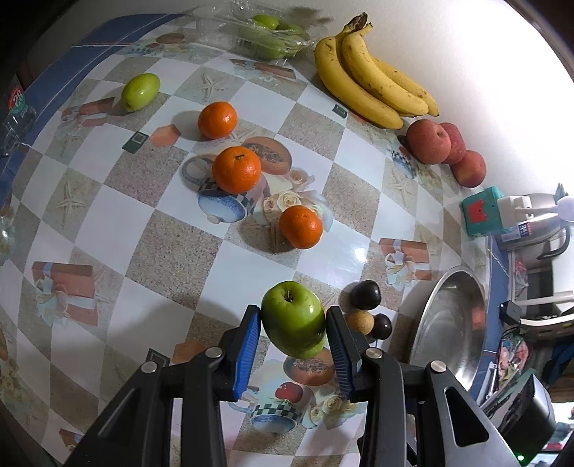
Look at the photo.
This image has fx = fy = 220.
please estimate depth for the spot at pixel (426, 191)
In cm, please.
27.1 cm
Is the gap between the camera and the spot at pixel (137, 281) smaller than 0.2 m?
yes
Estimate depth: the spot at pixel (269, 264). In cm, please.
18.2 cm
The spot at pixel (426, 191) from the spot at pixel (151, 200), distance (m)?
0.340 m
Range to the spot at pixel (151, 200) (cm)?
15.5 cm
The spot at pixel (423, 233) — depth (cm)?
25.3 cm
